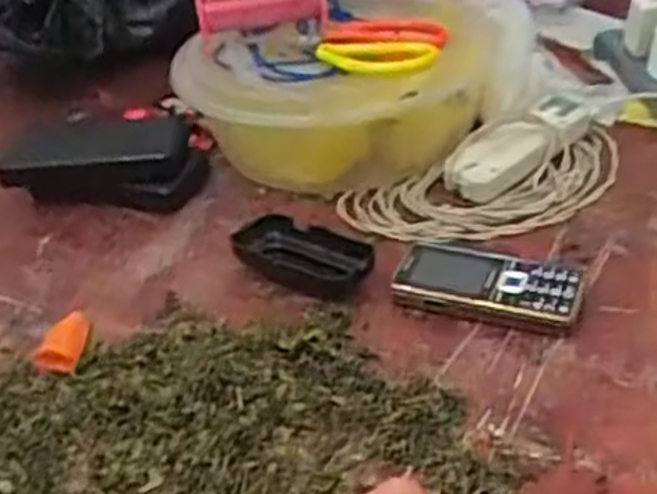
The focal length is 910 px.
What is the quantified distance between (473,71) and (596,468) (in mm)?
335

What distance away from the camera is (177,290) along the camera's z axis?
0.677 metres

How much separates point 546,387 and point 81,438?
0.278 metres

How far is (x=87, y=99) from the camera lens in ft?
3.165

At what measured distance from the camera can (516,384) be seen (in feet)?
1.809

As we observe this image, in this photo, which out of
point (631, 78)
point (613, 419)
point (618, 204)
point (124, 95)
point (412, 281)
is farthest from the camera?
point (124, 95)

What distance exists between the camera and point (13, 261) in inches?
28.56

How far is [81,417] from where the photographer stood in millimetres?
558

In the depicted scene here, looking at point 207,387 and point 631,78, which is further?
point 631,78

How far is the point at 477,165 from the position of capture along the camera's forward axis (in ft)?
2.291

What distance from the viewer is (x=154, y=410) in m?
0.545

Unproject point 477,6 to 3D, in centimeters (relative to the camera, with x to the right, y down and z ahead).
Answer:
(12.6, -20.3, 76.5)

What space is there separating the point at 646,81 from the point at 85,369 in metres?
0.493

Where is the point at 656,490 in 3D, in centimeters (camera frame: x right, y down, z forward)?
(17.2, 12.8, 48.5)

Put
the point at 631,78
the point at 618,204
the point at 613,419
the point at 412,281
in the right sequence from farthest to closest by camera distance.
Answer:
1. the point at 631,78
2. the point at 618,204
3. the point at 412,281
4. the point at 613,419

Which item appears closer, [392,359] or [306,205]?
[392,359]

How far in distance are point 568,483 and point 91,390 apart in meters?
0.289

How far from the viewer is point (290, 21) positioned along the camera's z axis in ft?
2.570

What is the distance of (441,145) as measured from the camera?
2.463 ft

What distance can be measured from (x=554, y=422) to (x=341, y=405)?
0.123 metres

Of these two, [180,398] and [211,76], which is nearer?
[180,398]

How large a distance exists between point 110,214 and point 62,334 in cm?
17.5

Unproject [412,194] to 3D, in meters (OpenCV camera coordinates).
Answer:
(0.066, -0.041, 0.718)
